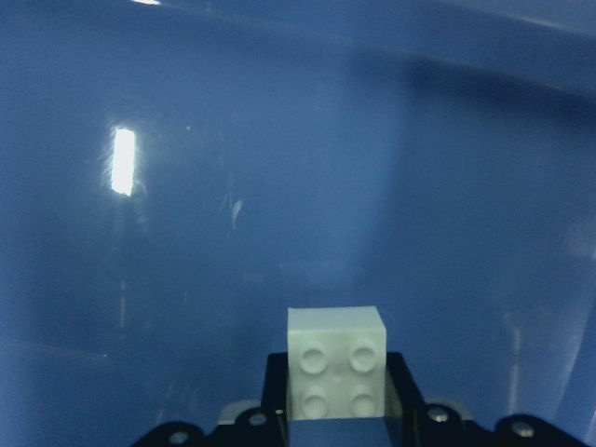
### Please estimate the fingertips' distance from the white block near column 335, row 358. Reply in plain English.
The gap from the gripper tips to the white block near column 335, row 358 is around 26 millimetres.

